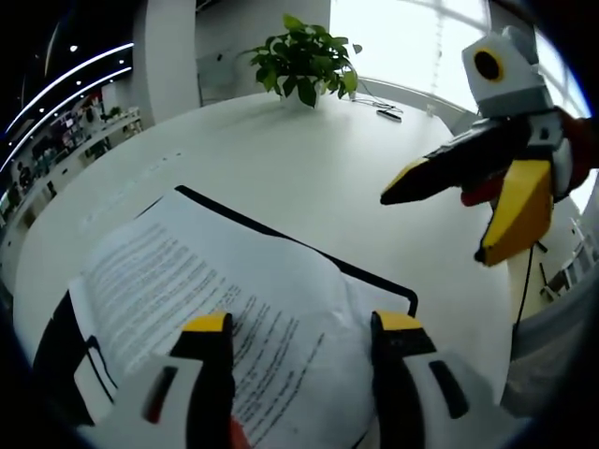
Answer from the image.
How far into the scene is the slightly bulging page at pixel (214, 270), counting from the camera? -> About 145 mm.
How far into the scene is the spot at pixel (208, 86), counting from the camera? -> About 2369 mm.
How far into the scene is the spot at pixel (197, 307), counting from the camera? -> About 120 mm.
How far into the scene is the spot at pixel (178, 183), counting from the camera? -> About 252 mm.
